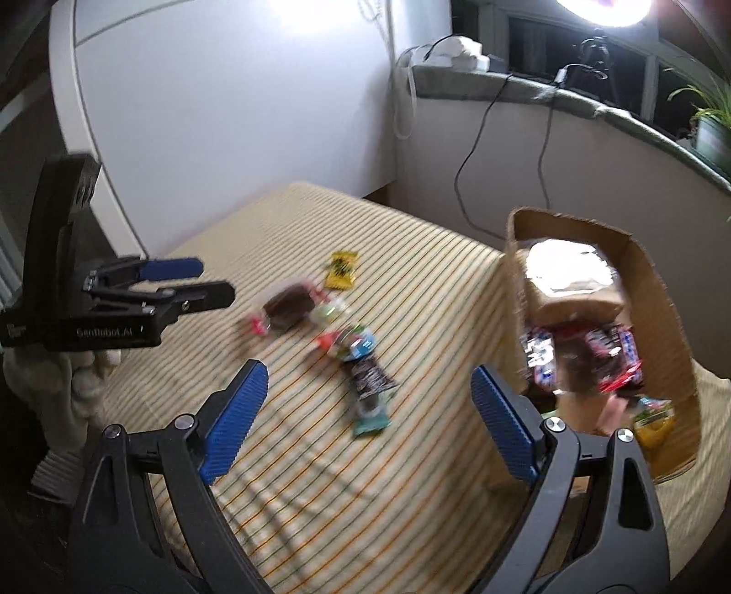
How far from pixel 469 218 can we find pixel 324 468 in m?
0.606

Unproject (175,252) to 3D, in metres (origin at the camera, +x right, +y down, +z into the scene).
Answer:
(-0.294, -0.055, 0.356)

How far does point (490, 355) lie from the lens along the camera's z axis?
212 mm

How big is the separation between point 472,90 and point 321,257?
0.469 metres

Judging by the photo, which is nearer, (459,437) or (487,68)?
(459,437)

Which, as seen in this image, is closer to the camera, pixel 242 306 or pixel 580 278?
pixel 580 278

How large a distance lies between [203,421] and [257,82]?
0.488m

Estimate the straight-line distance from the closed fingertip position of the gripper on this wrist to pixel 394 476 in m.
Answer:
0.091

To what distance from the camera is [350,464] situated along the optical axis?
0.160 m

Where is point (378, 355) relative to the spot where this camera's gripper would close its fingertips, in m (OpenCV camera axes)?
(0.008, 0.017, 0.094)

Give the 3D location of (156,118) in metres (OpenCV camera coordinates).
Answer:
(-0.298, -0.241, 0.256)

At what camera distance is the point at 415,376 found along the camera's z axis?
0.207 meters

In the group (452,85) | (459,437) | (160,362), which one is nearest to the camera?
(459,437)

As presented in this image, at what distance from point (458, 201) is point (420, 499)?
0.610m

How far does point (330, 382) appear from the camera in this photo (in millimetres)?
209

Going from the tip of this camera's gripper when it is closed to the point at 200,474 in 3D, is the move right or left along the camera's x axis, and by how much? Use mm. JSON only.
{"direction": "left", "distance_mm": 44}

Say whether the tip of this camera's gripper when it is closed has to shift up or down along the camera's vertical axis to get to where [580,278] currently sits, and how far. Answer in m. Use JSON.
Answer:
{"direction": "up", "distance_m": 0.046}

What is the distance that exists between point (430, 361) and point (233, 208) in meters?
0.411

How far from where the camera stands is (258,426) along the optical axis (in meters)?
0.181

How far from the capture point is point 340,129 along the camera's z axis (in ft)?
1.709

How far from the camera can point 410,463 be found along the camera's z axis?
0.525 ft

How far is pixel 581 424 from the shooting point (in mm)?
146

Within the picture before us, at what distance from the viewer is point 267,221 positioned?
38.3 cm

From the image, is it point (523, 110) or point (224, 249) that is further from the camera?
point (523, 110)

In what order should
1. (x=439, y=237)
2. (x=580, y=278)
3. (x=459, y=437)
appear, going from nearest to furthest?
(x=459, y=437) < (x=580, y=278) < (x=439, y=237)

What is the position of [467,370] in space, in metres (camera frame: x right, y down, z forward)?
(0.078, 0.064, 0.205)

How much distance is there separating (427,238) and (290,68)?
15.36 inches
